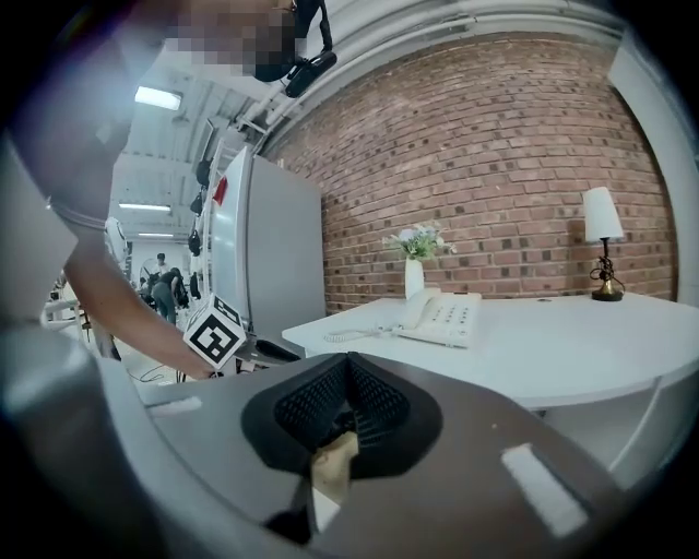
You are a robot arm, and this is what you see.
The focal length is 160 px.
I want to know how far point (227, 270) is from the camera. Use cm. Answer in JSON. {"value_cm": 66.1}
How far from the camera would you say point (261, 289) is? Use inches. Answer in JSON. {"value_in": 27.4}
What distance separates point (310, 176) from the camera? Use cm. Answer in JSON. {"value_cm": 120.8}
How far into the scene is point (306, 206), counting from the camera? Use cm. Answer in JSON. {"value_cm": 94.1}
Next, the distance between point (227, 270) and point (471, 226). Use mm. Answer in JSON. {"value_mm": 1115}
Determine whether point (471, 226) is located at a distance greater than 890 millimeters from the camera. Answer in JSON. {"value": false}
